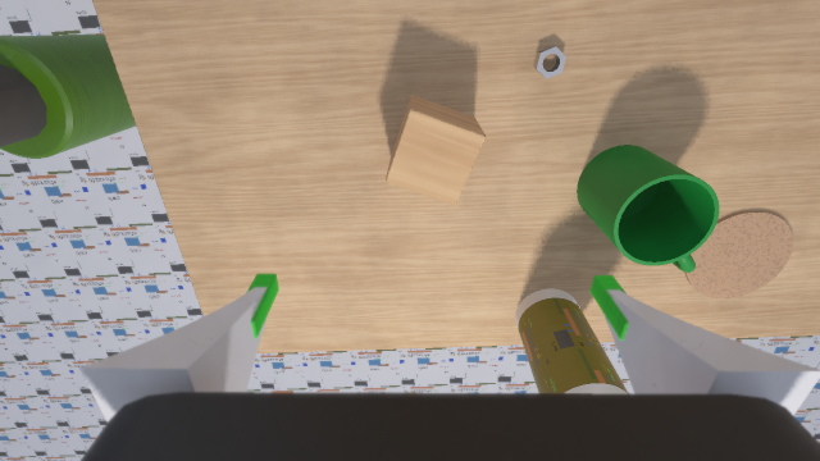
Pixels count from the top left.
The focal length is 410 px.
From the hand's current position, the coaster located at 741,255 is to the right.
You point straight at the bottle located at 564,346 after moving 0.116 m right and 0.158 m down.
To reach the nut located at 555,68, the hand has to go right.
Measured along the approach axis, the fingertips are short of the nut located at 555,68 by 0.212 m.
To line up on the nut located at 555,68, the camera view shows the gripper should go up.
